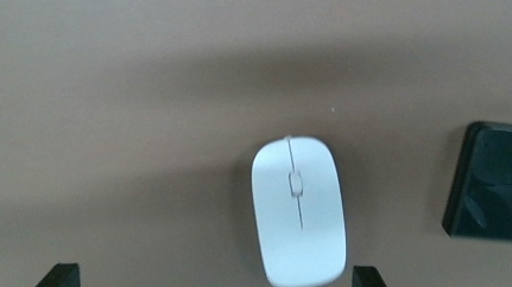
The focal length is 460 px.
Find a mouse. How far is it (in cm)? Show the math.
Pixel: (294, 174)
Endpoints: (255, 218), (342, 206)
Apparent size = √((342 − 255)² + (218 − 206)²) = 88 px
Physical size ≈ 6.0 cm
Depth = focal length × physical size ÷ apparent size = 460 × 6.0 ÷ 88 = 31.4 cm
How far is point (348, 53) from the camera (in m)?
0.301
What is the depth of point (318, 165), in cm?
30.7
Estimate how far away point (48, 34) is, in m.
0.285
